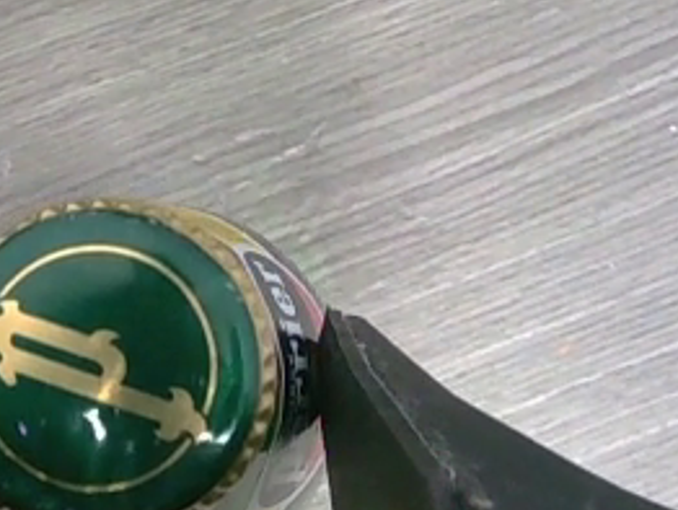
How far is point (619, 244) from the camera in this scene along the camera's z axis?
0.933ft

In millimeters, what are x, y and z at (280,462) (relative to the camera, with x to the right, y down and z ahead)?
(-8, 26, 129)

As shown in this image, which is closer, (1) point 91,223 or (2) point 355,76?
(1) point 91,223

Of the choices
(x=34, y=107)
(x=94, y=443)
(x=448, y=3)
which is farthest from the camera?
(x=448, y=3)

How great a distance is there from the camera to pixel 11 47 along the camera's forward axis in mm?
265

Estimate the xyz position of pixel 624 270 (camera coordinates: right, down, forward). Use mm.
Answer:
(74, 4, 284)

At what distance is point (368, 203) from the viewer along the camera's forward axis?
0.903 ft

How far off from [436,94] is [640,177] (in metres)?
0.059

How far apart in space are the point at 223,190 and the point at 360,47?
55 millimetres

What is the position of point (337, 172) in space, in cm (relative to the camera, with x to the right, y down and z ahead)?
(-0.1, -2.2, 27.5)

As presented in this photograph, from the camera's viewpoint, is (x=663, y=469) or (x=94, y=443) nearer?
(x=94, y=443)

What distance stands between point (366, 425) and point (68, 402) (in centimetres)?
3.3

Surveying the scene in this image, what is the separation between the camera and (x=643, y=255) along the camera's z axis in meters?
0.285

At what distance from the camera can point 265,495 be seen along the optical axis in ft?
0.424

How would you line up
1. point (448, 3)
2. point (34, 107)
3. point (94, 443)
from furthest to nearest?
point (448, 3)
point (34, 107)
point (94, 443)

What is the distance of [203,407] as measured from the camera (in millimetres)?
111

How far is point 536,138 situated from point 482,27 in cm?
3.4

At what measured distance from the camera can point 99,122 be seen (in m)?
0.266

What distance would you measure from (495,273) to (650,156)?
54 mm

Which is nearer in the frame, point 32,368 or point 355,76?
point 32,368

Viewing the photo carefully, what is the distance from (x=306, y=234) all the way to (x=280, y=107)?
3.5cm

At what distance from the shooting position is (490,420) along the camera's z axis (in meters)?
0.106

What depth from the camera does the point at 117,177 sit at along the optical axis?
265mm
